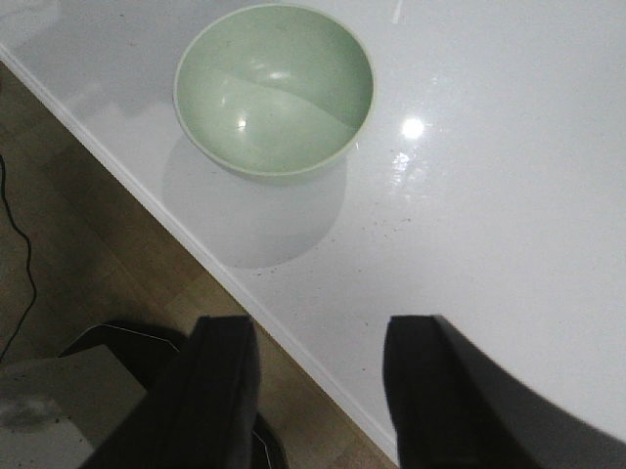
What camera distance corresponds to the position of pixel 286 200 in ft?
1.18

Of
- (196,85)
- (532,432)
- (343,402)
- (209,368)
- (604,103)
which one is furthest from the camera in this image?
(604,103)

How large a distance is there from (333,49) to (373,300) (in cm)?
18.2

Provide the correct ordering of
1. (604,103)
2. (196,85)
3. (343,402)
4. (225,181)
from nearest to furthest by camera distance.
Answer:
(343,402), (196,85), (225,181), (604,103)

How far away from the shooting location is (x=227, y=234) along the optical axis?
0.35 metres

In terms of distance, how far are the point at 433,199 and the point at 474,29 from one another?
16.6cm

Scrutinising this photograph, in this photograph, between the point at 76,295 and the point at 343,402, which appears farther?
the point at 76,295

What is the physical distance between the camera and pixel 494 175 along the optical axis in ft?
1.21

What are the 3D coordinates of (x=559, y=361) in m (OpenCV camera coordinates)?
(0.166, 0.092, 0.323)

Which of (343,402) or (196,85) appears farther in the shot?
(196,85)

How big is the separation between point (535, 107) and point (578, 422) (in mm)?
368

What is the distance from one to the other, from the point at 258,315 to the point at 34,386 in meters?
0.54

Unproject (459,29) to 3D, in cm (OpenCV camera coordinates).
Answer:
(12.8, -16.6, 41.6)

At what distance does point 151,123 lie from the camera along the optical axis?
38.0 centimetres

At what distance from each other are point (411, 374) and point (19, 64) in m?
0.43

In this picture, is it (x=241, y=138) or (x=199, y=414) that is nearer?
(x=199, y=414)

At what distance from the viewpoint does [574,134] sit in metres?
0.38

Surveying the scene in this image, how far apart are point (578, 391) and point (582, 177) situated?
157 millimetres

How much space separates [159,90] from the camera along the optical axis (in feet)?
1.28

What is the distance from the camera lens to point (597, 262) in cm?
34.7

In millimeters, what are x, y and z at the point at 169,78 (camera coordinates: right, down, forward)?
(-114, -118, 394)

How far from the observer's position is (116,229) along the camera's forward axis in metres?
1.10

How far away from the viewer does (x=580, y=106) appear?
391 millimetres
